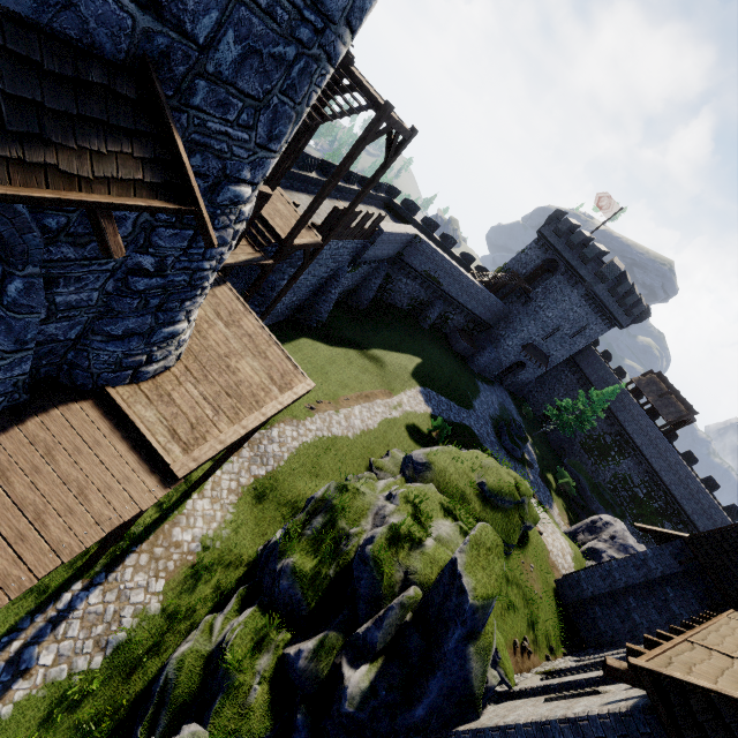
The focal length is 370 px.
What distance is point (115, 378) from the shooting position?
7.24 meters

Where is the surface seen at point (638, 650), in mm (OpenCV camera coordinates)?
(5105, 5345, 6996)

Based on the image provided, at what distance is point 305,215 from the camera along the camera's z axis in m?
13.9

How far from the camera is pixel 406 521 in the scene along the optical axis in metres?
11.8

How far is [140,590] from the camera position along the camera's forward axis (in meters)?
10.3

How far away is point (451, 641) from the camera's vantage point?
8.36m

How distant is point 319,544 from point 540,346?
38.8 m

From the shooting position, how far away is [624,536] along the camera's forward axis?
904 inches

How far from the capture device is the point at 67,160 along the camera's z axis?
10.9ft

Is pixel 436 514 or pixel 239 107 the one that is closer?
pixel 239 107

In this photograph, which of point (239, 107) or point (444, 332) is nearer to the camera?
point (239, 107)

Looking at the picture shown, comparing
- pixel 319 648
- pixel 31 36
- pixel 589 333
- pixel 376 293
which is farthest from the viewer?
pixel 589 333

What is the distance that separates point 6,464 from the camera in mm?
5625

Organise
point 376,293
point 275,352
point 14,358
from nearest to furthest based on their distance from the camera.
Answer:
point 14,358 < point 275,352 < point 376,293

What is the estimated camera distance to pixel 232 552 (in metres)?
12.4

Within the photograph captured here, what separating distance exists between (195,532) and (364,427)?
1111 cm

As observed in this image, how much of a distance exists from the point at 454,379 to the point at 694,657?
97.2 ft

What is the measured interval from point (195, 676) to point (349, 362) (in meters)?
20.9

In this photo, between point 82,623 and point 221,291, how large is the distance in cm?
936

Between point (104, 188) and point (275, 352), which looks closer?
point (104, 188)

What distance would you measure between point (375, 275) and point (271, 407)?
26.1 m

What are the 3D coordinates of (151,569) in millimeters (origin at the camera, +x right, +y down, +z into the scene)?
(-6323, 5820, 10734)

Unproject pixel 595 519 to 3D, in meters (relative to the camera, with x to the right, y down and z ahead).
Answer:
(15.45, 10.26, 25.16)
